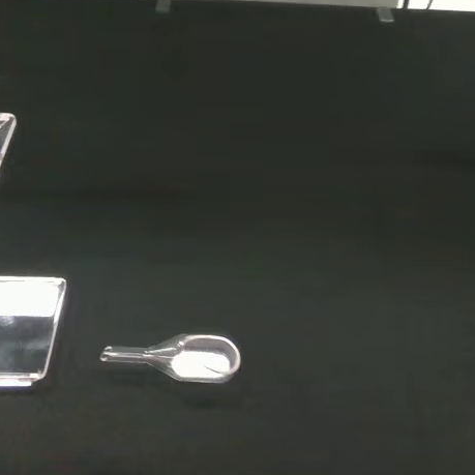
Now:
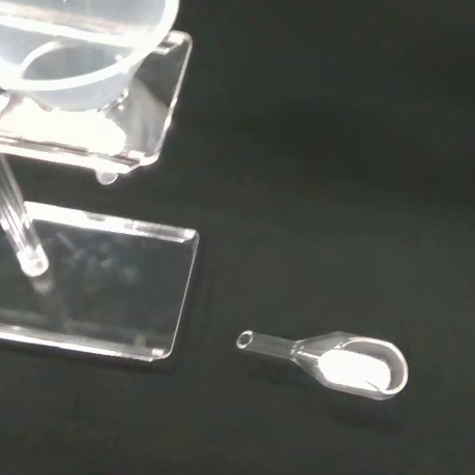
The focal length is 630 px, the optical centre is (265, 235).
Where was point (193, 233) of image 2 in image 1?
[60, 280]
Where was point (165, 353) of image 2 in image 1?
[40, 375]
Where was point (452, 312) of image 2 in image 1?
[279, 310]
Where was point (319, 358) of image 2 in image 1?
[171, 360]
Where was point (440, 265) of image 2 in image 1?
[268, 276]
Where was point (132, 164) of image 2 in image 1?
out of view
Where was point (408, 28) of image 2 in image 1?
[235, 103]
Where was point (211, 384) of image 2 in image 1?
[81, 393]
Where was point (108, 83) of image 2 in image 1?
out of view
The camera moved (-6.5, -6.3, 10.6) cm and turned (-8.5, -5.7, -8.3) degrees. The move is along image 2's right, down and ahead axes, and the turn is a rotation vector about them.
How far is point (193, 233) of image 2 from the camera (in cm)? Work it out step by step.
Same point in image 1: (60, 280)
Lens distortion: small
Without the rotation = (60, 280) rotated by (8.5, 5.7, 8.3) degrees = (129, 162)
Parallax in y = 162 - 233 = -71 px
Pixels from centre = 162 - 235 = -73 px
Depth = (focal length × move down - pixels from centre × move ahead) / parallax = (630 × (-6.3) - (-73) × 10.6) / (-71) = (-3969 - (-773.8)) / (-71) = -3195.2 / (-71) = 45.0 cm
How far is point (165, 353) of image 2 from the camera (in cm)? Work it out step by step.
Same point in image 1: (40, 375)
Lens distortion: small
Without the rotation = (40, 375) rotated by (8.5, 5.7, 8.3) degrees = (101, 249)
Parallax in y = 249 - 353 = -104 px
Pixels from centre = 249 - 235 = 14 px
Depth = (focal length × move down - pixels from centre × move ahead) / parallax = (630 × (-6.3) - 14 × 10.6) / (-104) = (-3969 - 148.4) / (-104) = -4117.4 / (-104) = 39.6 cm
